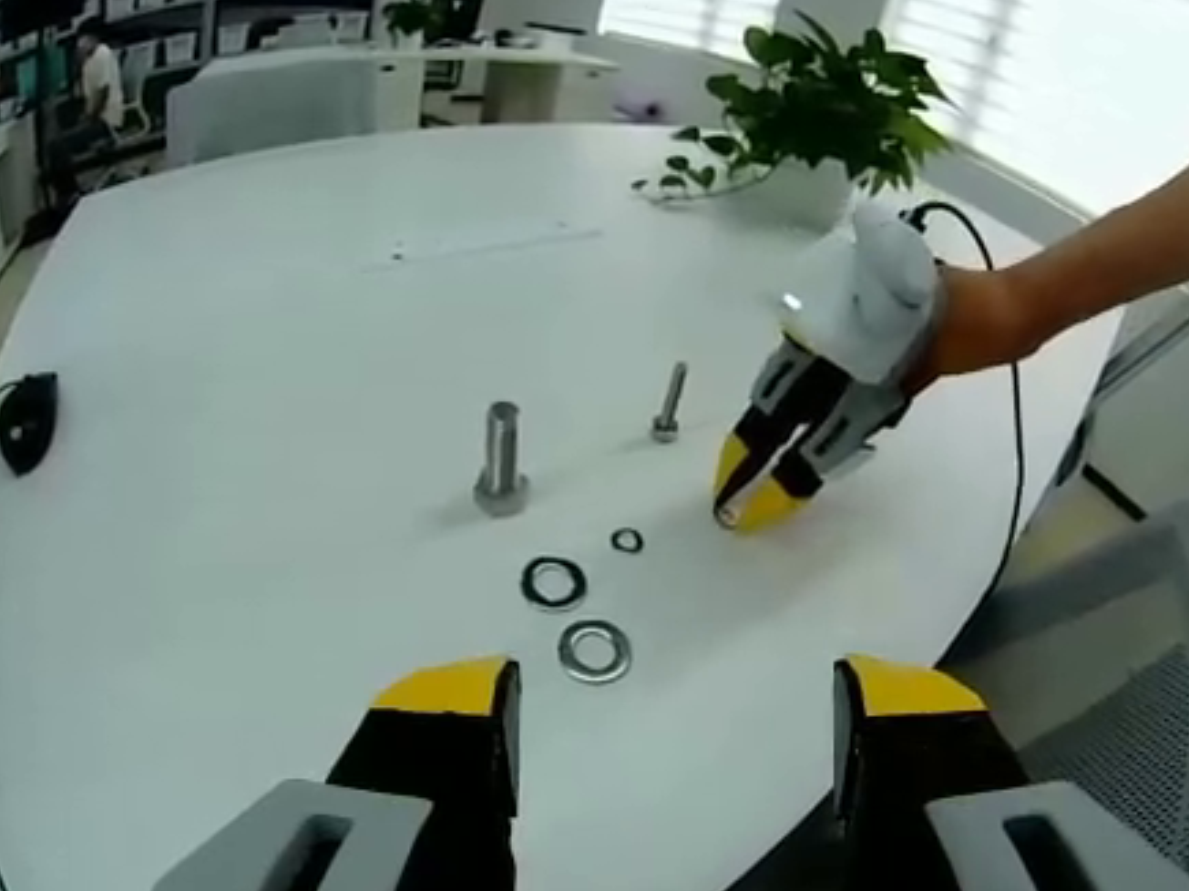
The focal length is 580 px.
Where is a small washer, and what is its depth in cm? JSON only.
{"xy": [591, 673], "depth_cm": 25.7}
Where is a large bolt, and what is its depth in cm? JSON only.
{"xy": [501, 493], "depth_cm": 32.2}
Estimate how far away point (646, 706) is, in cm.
24.9
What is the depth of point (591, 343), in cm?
48.6
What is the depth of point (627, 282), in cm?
59.3
